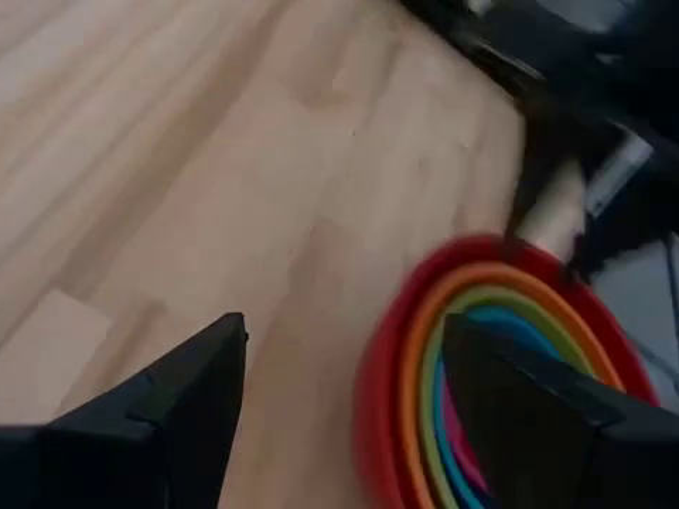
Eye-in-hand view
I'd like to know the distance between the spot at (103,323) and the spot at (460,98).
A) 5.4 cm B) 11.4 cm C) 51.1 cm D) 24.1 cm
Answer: C)
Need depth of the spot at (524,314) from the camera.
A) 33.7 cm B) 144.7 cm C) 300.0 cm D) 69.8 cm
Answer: A)
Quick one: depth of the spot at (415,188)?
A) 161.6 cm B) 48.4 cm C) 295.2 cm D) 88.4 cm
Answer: B)
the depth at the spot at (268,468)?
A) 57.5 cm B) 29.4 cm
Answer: B)
